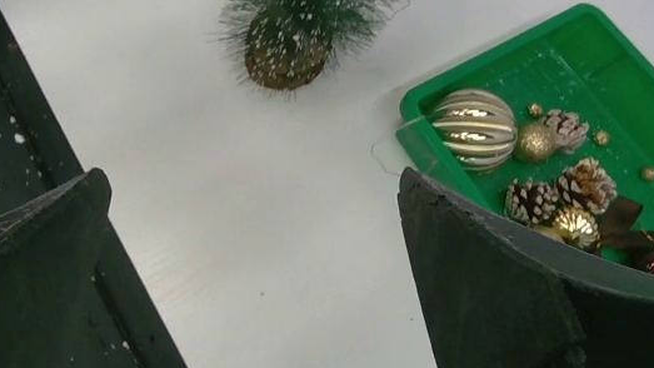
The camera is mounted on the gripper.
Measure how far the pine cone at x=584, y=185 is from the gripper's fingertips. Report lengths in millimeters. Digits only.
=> 381
